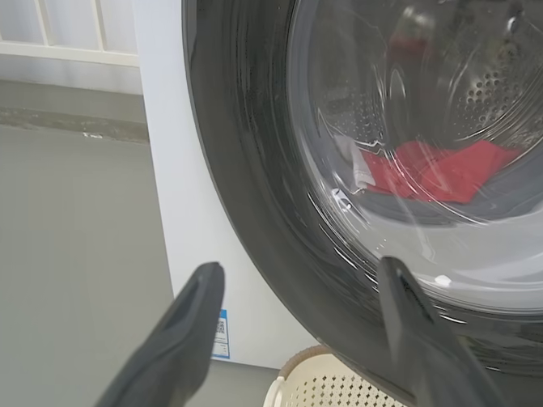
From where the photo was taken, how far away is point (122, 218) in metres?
0.855

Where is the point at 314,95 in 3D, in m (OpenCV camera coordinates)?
(0.039, -0.097, 0.357)

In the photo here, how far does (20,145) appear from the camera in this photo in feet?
3.577

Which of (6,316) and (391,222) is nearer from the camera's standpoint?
(391,222)

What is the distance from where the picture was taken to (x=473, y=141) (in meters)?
0.384

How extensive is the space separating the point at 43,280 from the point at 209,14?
1.987 feet

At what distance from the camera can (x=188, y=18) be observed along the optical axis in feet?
0.975

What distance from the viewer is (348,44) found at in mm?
341

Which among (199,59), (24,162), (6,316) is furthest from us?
(24,162)

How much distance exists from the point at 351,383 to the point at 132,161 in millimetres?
791

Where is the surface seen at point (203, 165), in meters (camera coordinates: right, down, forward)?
(-0.064, -0.036, 0.393)

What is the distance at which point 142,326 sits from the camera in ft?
2.098

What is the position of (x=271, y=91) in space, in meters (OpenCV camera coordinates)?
(0.001, -0.093, 0.336)

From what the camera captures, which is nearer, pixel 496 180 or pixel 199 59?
pixel 199 59

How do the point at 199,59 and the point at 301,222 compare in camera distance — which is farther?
the point at 301,222

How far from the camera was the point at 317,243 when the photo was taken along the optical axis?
1.268ft

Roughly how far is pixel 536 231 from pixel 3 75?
4.628 ft

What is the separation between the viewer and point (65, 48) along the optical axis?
3.532 feet

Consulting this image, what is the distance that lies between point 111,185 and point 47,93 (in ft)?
1.496

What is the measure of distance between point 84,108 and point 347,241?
99.6 centimetres

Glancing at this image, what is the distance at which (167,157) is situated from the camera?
39.7 centimetres

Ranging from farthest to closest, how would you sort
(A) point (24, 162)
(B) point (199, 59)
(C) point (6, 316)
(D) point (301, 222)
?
(A) point (24, 162) → (C) point (6, 316) → (D) point (301, 222) → (B) point (199, 59)

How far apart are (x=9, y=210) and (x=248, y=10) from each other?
79.0cm
